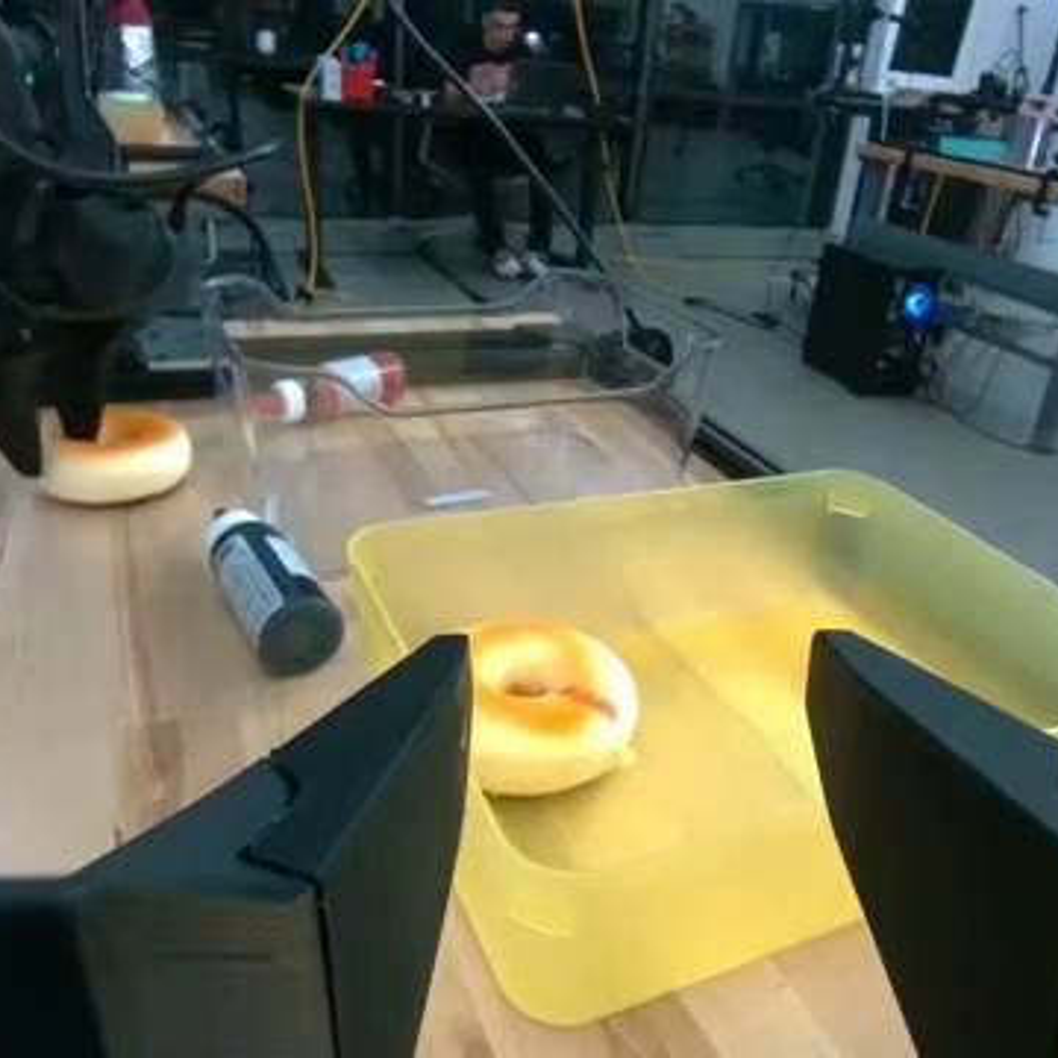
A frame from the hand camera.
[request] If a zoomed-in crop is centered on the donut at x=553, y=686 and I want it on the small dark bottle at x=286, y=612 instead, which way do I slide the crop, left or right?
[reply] Left
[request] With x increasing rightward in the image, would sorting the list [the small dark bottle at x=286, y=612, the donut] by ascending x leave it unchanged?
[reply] Yes
